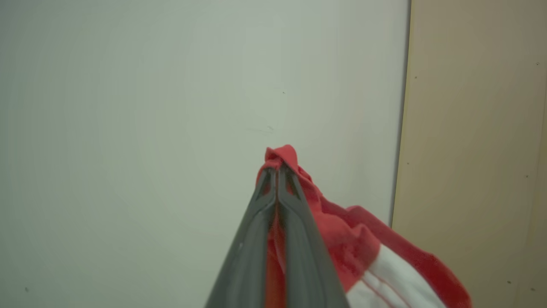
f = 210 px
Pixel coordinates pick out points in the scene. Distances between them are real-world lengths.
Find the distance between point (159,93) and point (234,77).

15.2 centimetres

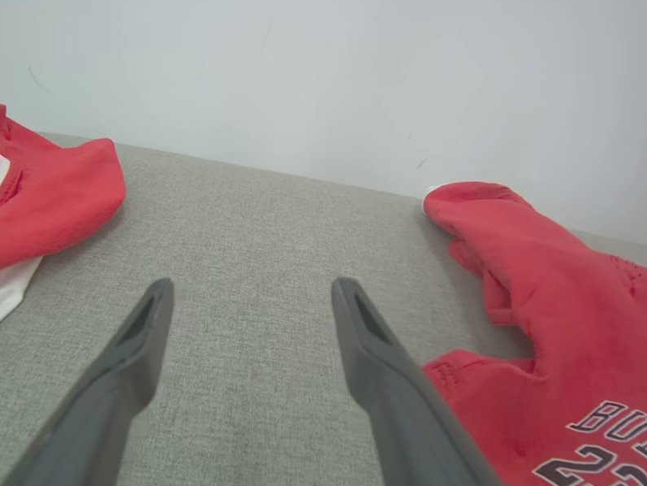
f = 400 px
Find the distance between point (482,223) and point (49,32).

57.6 centimetres

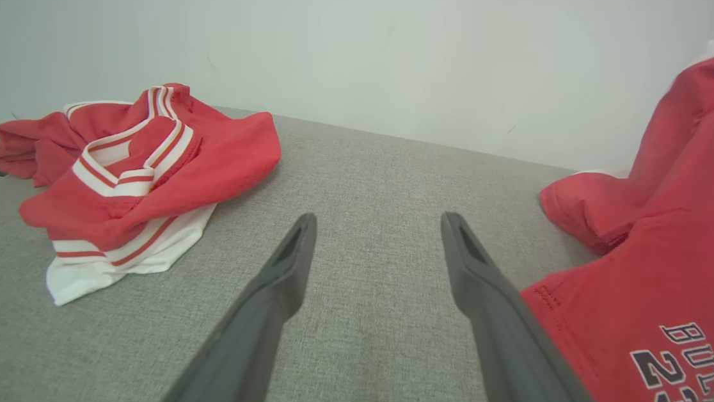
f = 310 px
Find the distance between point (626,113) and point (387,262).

62.8 centimetres

